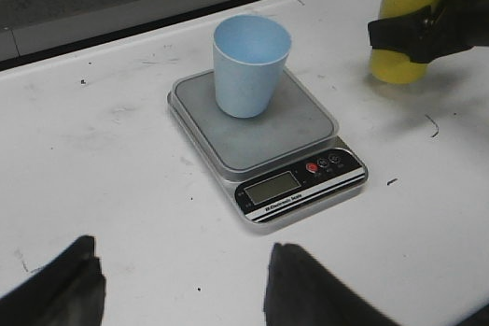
The depth at the cup located at [252, 44] is 47.3 cm.
To grasp the cup located at [252, 44], the gripper must open about 6.6 cm.
The longest side of the cup located at [252, 44] is approximately 10.0 cm.
